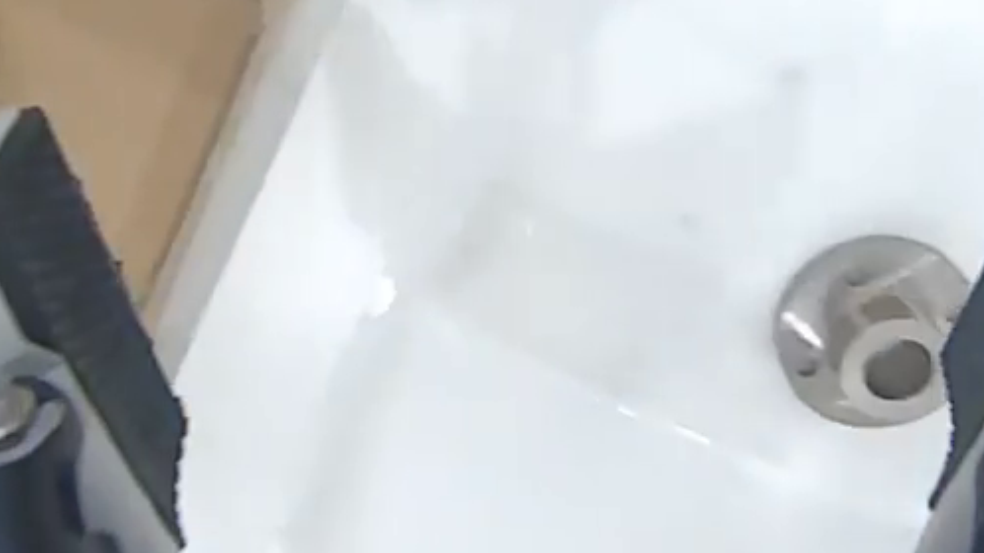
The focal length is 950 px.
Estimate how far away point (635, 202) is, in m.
0.258
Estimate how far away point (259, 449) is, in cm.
28.9
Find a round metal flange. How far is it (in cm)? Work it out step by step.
Location: (860, 324)
Endpoints: (845, 424), (886, 235)
Span in pixels = sqrt((886 - 845)^2 + (424 - 235)^2) = 193 px
Real span ≈ 5.2 cm
Depth = focal length * real span / span in pixels = 950 * 5.2 / 193 = 25.6 cm
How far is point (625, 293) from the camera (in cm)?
26.6
